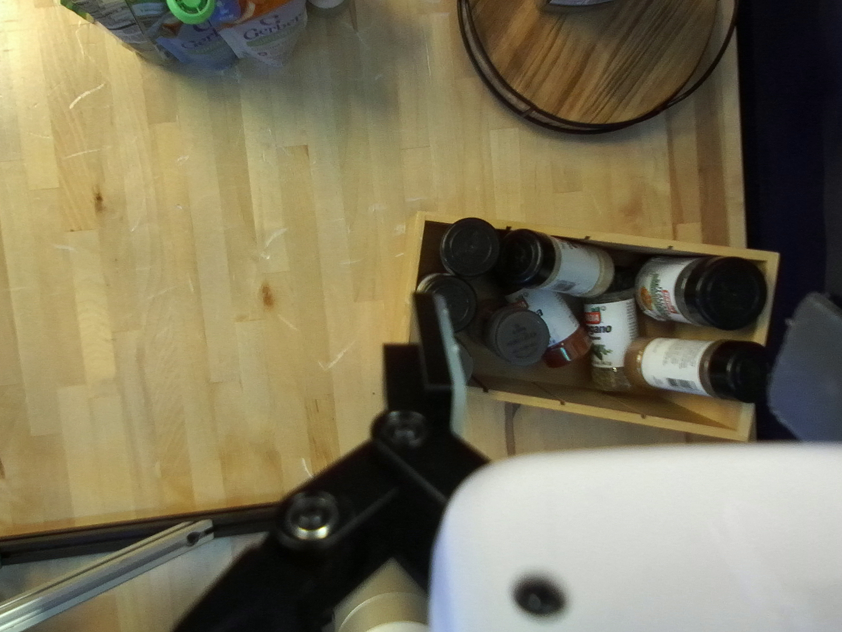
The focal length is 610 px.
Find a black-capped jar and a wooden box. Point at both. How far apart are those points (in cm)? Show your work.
Black-capped jar: pixel (696, 290), depth ≈ 45.5 cm
Wooden box: pixel (544, 387), depth ≈ 55.5 cm
Gap across the image ≈ 11.9 cm
Depth gap = 55.5 - 45.5 = 10.0 cm
Straight-line distance = √(gap across the image² + depth gap²) = √(11.9² + 10.0²) = 15.5 cm
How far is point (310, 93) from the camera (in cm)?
56.1
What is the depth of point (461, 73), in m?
0.567
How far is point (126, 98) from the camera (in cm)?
55.3
